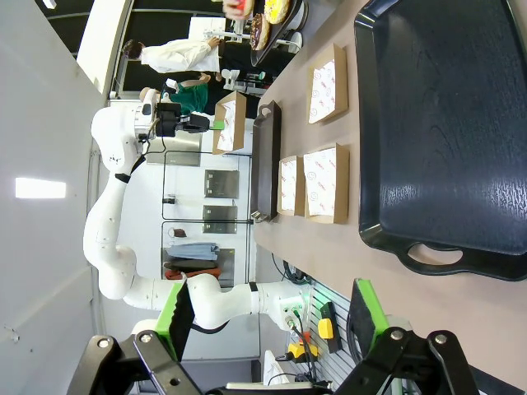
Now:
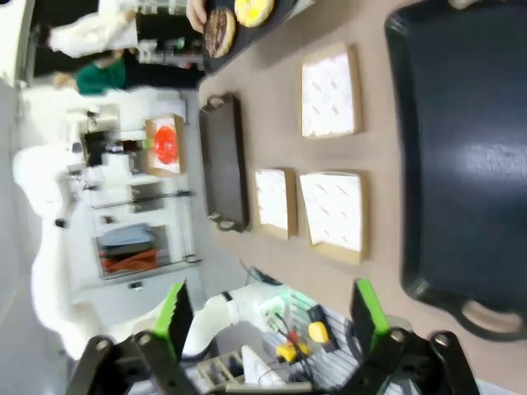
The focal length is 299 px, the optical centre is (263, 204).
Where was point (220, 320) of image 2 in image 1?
[239, 306]
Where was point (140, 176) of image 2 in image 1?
[214, 197]
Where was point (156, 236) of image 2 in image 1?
[222, 258]
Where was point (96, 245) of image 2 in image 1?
[164, 256]
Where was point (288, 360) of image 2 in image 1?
[295, 357]
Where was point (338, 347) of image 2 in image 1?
[341, 347]
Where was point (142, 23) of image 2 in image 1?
[224, 49]
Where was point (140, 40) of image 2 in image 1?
[223, 68]
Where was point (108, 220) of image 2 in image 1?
[178, 234]
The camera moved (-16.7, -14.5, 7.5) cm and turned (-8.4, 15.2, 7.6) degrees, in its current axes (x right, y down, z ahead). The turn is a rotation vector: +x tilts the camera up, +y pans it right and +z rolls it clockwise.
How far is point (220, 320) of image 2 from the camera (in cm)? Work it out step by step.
Same point in image 1: (239, 306)
Lens distortion: too large to triangulate
Estimated depth ≈ 90.3 cm
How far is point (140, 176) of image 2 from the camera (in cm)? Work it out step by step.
Same point in image 1: (214, 197)
Lens distortion: too large to triangulate
Estimated depth ≈ 376.2 cm
